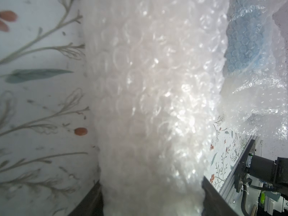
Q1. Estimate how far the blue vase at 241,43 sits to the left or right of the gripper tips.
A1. Right 134 millimetres.

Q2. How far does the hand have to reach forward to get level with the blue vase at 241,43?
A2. Approximately 149 millimetres.

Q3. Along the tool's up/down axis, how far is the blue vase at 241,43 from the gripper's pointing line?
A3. Up 86 millimetres.

